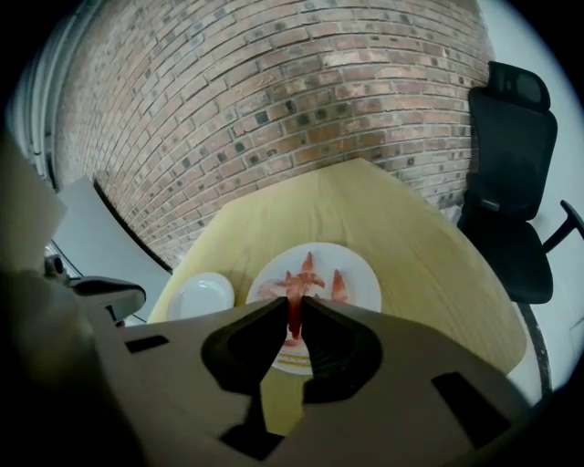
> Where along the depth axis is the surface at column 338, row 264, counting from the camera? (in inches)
That's 6.3 in.
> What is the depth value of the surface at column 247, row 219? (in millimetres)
The camera is 376 mm from the surface at column 247, row 219.
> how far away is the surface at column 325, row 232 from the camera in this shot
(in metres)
Roughly 0.226 m.
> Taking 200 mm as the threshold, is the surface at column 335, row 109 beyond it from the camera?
Yes
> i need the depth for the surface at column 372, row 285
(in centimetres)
The camera is 12.2 cm from the surface at column 372, row 285.
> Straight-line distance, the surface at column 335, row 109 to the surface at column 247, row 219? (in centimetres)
My estimate is 46.0 cm.
